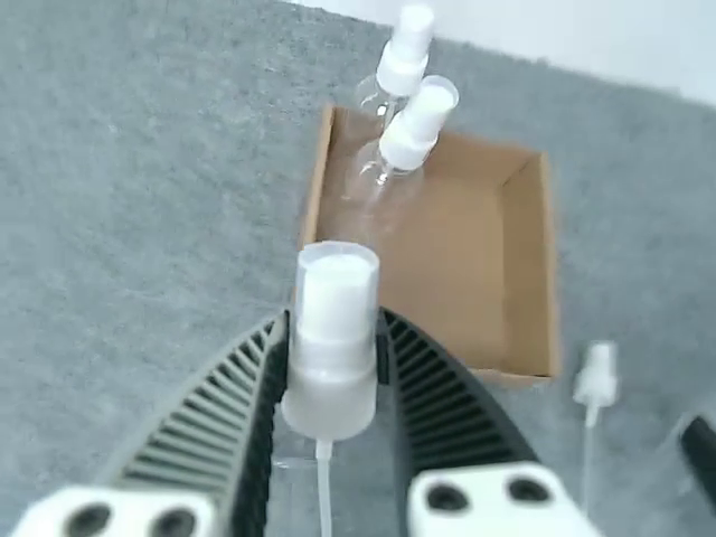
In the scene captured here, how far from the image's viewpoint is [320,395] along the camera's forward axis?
0.411ft

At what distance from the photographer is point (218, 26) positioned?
16.07 inches

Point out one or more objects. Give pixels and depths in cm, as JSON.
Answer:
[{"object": "box floor", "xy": [465, 252], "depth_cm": 37.1}]

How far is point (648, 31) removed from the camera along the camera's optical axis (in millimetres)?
407

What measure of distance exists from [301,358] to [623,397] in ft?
1.053

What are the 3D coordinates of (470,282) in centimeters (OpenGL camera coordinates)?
(8.2, -0.8, -36.3)

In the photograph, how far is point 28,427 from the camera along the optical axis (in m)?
0.270

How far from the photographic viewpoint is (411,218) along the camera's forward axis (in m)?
0.372

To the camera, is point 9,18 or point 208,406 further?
point 9,18

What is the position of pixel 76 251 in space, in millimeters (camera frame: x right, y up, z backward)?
(-172, 13, -312)

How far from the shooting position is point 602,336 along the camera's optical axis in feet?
1.240

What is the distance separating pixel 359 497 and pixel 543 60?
386mm

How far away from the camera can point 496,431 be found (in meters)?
0.091

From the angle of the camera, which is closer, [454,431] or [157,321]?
[454,431]

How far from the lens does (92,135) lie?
13.63 inches

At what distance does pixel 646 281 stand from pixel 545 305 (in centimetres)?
14.4

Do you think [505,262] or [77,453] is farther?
[505,262]

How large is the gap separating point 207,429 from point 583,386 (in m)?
0.319
